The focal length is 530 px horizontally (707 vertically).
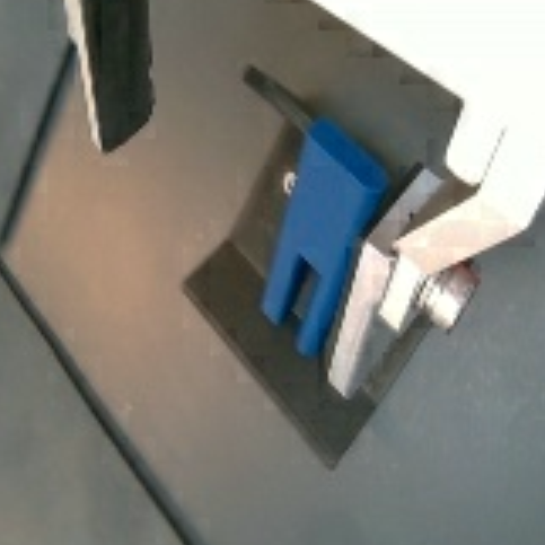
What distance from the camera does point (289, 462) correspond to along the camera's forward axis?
1.098 feet

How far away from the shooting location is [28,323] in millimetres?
408

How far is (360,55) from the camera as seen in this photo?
12.28 inches

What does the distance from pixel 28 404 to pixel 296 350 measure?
8.48 inches

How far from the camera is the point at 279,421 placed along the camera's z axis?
0.34 m

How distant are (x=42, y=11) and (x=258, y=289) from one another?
0.725 ft

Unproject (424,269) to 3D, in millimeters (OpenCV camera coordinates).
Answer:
(29, 0, 107)

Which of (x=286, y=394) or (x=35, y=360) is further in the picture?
(x=35, y=360)

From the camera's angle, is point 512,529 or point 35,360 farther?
point 35,360

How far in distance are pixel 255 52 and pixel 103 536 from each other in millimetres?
263

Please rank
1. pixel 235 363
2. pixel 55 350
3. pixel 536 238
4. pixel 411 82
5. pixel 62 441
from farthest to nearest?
pixel 55 350, pixel 62 441, pixel 235 363, pixel 411 82, pixel 536 238

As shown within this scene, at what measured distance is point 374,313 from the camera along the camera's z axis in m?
0.12

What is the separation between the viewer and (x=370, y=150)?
0.31 meters

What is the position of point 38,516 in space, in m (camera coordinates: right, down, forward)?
(-0.165, 0.130, 0.348)

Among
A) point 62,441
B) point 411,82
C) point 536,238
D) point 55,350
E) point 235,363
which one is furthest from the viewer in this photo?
point 55,350

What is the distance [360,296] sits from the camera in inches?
4.62

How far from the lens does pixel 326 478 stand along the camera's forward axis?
12.83 inches

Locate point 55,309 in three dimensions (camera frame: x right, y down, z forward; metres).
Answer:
(-0.175, 0.022, 0.408)

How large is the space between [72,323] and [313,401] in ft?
0.68

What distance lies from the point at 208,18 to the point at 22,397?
248mm

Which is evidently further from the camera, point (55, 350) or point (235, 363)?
point (55, 350)

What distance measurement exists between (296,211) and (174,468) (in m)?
0.18

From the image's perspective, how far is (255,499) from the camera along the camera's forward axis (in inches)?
13.56
